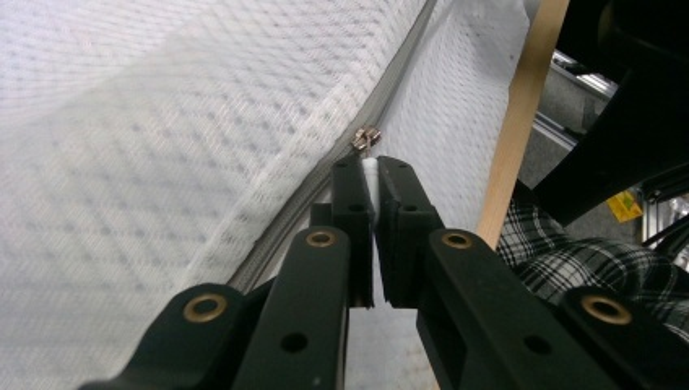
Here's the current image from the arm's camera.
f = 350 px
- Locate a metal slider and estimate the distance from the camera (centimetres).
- (x=366, y=138), 15.0 cm
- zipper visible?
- yes
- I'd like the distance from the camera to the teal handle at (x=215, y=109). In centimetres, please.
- I don't see a teal handle.
